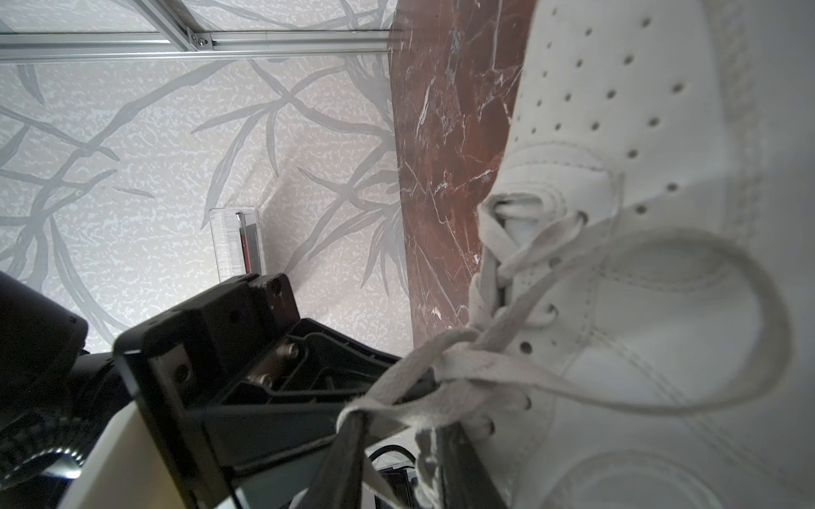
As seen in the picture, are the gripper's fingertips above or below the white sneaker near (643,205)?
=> below
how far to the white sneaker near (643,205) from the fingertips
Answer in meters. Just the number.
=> 0.089
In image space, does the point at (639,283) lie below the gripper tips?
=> no
